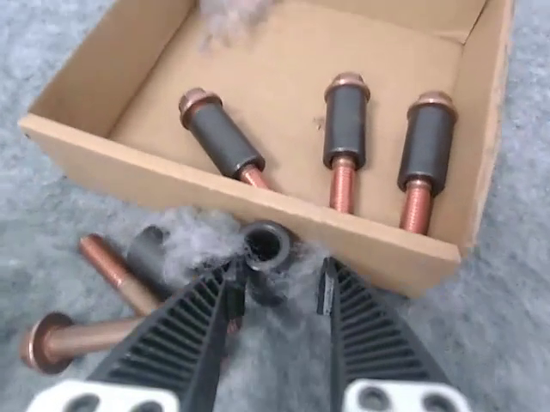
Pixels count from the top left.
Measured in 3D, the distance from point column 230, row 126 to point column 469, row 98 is 102 millimeters.
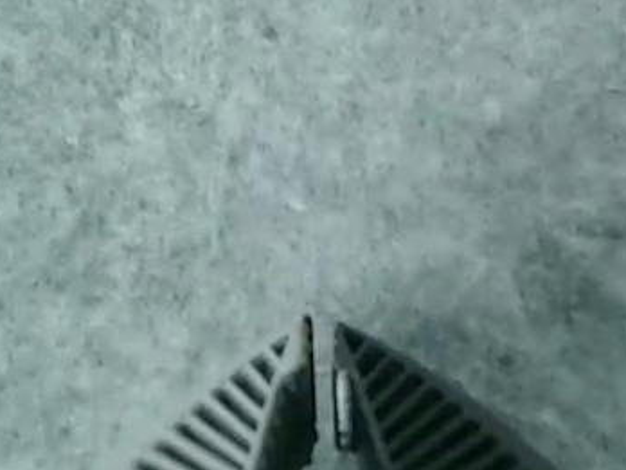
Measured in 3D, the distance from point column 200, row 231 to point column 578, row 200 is 79 millimeters.
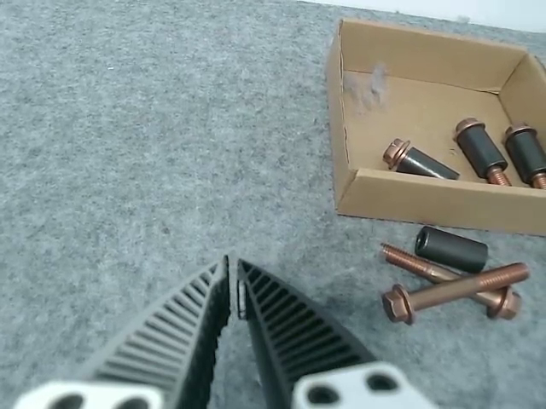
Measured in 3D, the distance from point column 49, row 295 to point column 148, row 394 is 131 millimeters.
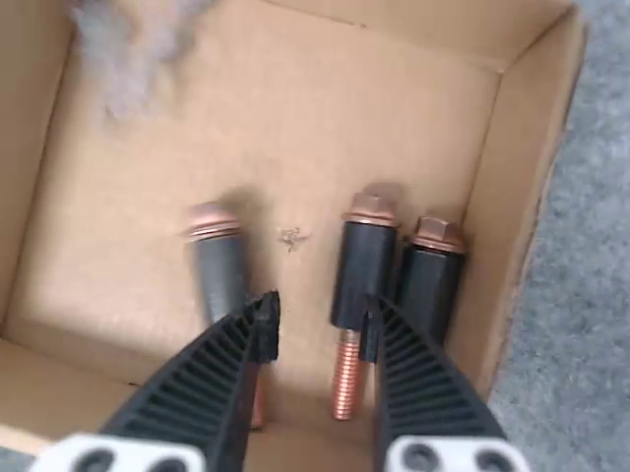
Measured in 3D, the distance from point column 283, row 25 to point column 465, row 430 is 145 millimeters.
